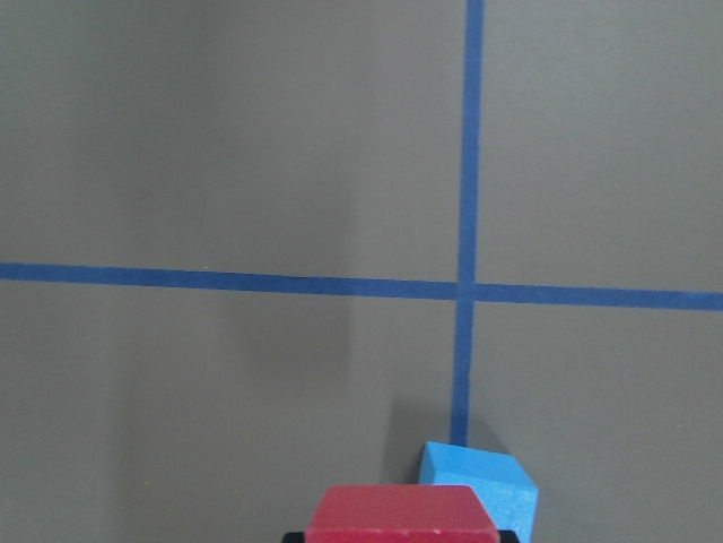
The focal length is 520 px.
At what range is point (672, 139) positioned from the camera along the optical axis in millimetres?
290

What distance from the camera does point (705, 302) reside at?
288 millimetres

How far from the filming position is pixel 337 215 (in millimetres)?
296

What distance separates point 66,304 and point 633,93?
0.342m

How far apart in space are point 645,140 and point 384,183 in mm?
146

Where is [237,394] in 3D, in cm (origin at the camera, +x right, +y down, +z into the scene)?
(-7.0, 6.8, 29.8)

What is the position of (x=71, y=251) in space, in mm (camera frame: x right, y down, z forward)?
(-167, -13, 302)

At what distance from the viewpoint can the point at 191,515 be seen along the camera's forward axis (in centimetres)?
29.8

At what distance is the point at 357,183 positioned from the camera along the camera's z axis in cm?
29.6

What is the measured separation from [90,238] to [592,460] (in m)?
0.310

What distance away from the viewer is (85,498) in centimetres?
30.0

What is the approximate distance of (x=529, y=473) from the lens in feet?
0.954

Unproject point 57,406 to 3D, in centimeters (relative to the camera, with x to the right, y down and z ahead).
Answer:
(-17.5, 7.7, 30.1)

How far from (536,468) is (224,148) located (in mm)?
251

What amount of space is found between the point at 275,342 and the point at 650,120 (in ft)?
0.797

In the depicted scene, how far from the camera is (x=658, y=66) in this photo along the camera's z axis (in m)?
0.290

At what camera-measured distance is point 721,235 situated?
0.288 meters

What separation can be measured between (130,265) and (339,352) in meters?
0.130
